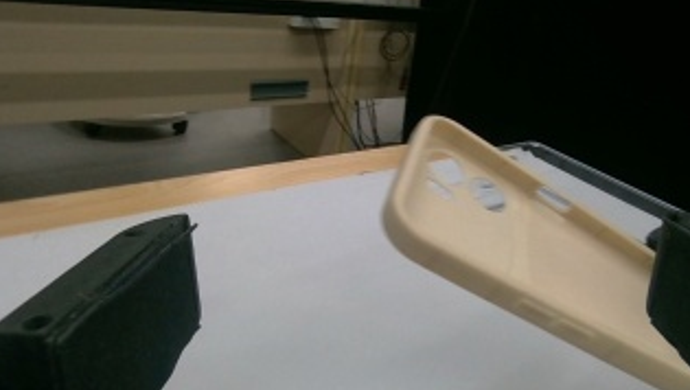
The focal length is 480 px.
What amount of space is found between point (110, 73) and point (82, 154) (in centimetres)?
68.2

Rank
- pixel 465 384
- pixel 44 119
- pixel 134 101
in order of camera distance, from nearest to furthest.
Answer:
pixel 465 384 → pixel 44 119 → pixel 134 101

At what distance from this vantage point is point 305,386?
286 millimetres

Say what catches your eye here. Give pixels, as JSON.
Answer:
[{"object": "case", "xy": [522, 257]}]

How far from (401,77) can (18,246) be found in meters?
1.641

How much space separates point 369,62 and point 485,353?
61.04 inches

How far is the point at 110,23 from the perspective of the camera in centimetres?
127.9

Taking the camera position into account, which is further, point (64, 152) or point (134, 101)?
point (64, 152)

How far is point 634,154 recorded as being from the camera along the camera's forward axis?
121.3 centimetres

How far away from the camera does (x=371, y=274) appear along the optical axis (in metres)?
0.393

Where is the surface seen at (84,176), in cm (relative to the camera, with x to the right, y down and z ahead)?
(-92.5, -6.6, 174.4)

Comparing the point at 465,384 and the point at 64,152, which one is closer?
the point at 465,384

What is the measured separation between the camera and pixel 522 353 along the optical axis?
1.075ft

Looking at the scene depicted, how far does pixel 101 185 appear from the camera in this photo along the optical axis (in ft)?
5.578

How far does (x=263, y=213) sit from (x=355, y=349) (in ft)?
0.607

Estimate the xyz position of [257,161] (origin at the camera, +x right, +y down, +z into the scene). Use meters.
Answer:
(-0.361, -0.141, 2.009)

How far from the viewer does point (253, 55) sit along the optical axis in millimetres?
1521

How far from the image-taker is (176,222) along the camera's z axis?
87 mm
